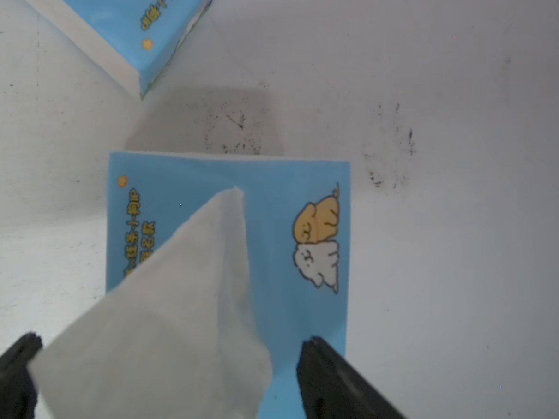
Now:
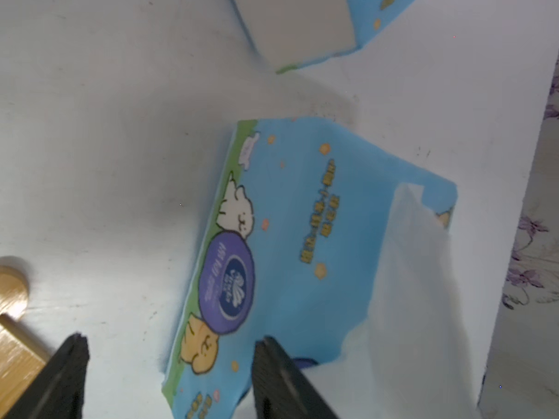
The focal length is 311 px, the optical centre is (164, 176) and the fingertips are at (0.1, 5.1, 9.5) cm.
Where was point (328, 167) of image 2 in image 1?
[132, 197]
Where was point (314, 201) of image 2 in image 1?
[125, 234]
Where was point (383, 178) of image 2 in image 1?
[208, 188]
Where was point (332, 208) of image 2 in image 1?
[147, 235]
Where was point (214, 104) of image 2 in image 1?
[95, 147]
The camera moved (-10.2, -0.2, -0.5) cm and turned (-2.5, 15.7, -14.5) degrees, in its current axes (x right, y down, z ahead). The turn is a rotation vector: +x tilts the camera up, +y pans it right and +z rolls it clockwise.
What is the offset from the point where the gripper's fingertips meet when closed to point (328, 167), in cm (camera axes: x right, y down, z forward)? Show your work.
Match in image 1: (132, 197)
Lens distortion: small
Without the rotation = (132, 197) rotated by (2.5, -15.7, 14.5) degrees = (39, 164)
Parallax in x = 39 − 328 = -289 px
Pixels from centre = 39 − 164 = -125 px
Depth = (focal length × move right − pixels from centre × move ahead) ÷ parallax = (311 × (-10.2) − (-125) × (-0.5)) ÷ (-289) = (-3172.2 − 62.5) ÷ (-289) = -3234.7 ÷ (-289) = 11.2 cm
Right of the camera = (x − centre x) × depth ÷ focal length = (328 − 164) × 11.2 ÷ 311 = 5.9 cm
Down from the camera = (y − centre y) × depth ÷ focal length = (167 − 176) × 11.2 ÷ 311 = -0.3 cm
Offset = (right, down, depth) − fingertips = (5.9, -0.3, 11.2) − (0.1, 5.1, 9.5) = (5.8, -5.4, 1.7) cm
Is that point where the fingertips would close? no
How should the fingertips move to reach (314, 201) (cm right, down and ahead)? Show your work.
Match in image 1: (125, 234)
Lens distortion: small
Without the rotation = (125, 234) rotated by (2.5, -15.7, 14.5) degrees = (21, 201)
Parallax in x = 21 − 314 = -293 px
Pixels from centre = 21 − 164 = -143 px
Depth = (focal length × move right − pixels from centre × move ahead) ÷ parallax = (311 × (-10.2) − (-143) × (-0.5)) ÷ (-293) = (-3172.2 − 71.5) ÷ (-293) = -3243.7 ÷ (-293) = 11.1 cm
Right of the camera = (x − centre x) × depth ÷ focal length = (314 − 164) × 11.1 ÷ 311 = 5.4 cm
Down from the camera = (y − centre y) × depth ÷ focal length = (201 − 176) × 11.1 ÷ 311 = 0.9 cm
Offset = (right, down, depth) − fingertips = (5.4, 0.9, 11.1) − (0.1, 5.1, 9.5) = (5.3, -4.2, 1.6) cm
Is that point where the fingertips would close? no
